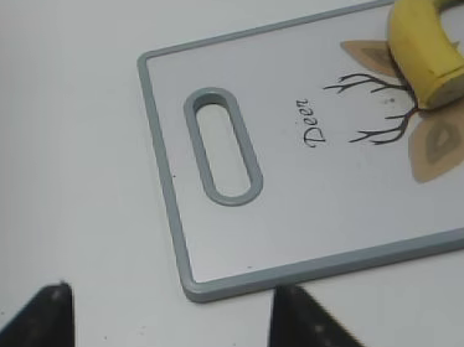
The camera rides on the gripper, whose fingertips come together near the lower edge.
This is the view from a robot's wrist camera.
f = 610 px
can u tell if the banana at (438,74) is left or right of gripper right
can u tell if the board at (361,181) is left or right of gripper right
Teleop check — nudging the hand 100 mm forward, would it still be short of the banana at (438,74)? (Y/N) Y
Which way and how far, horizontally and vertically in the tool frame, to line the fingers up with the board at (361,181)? right by 12.5 cm / down by 7.3 cm
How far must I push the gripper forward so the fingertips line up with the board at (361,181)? about 26.4 cm
